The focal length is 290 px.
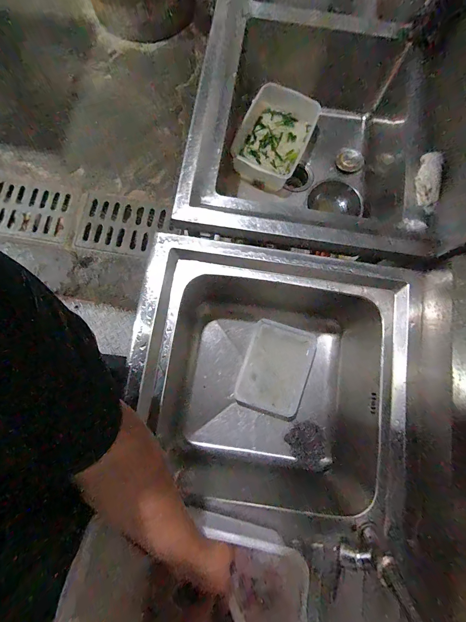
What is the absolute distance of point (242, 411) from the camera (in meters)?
0.82

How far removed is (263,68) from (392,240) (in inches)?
24.02

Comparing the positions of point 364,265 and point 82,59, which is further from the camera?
point 364,265

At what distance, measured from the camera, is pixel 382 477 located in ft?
2.00

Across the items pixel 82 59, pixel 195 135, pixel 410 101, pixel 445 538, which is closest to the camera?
pixel 82 59

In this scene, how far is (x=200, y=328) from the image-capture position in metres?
0.83

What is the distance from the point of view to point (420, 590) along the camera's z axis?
422mm

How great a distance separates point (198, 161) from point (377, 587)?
0.81m

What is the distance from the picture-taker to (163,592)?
45.6 cm

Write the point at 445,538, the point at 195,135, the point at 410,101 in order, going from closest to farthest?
1. the point at 445,538
2. the point at 195,135
3. the point at 410,101

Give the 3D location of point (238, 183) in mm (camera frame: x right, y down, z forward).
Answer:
(16, -374, 847)

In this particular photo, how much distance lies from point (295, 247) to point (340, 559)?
22.66 inches

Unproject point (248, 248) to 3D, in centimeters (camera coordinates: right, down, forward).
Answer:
(3.2, -13.3, 61.6)

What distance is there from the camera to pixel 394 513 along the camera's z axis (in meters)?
0.55

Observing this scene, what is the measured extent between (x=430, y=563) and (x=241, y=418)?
1.547 ft

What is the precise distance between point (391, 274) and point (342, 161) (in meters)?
0.43

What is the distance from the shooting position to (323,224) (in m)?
0.59

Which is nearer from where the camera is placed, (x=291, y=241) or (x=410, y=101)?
(x=291, y=241)

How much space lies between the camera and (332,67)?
790 millimetres

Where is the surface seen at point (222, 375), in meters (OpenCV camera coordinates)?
(-0.030, 0.184, 0.830)

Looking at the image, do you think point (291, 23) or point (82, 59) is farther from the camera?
point (291, 23)

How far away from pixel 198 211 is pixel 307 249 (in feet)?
0.78

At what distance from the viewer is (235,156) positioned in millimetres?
787
